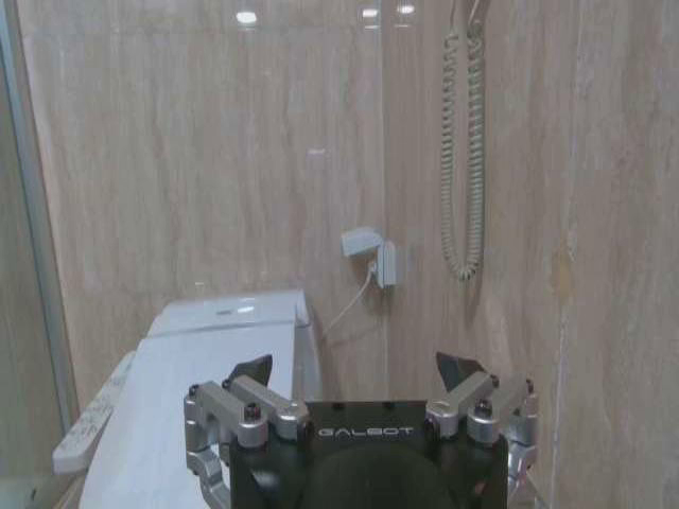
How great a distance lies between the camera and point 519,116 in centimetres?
40.7

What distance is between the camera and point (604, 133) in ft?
0.955

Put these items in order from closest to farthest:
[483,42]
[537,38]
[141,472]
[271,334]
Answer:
[537,38] < [483,42] < [141,472] < [271,334]

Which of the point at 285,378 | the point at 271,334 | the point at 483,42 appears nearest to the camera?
the point at 483,42

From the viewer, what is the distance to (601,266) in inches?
11.82

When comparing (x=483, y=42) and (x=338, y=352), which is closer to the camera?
(x=483, y=42)

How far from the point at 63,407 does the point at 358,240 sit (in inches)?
41.66

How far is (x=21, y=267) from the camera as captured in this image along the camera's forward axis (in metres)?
1.012

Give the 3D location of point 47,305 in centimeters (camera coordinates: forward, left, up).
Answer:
(106.1, 92.3, -9.9)

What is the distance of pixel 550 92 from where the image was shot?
1.159 feet

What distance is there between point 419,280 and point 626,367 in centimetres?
52.3

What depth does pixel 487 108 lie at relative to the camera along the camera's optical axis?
475 millimetres

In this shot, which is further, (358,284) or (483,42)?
(358,284)

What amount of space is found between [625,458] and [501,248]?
221 mm

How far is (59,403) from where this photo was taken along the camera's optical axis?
1116 millimetres

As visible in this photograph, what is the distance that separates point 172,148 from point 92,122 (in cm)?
24.3

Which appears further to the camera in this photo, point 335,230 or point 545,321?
point 335,230

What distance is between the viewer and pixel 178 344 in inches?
31.91

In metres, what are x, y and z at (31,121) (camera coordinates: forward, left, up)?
(1.008, 0.924, 0.317)

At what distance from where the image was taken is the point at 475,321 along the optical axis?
53.3 centimetres

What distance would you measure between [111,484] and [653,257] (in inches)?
30.41

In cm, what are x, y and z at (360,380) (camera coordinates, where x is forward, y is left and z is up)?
(120.0, -6.0, -30.6)

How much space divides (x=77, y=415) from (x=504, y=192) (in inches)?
54.23
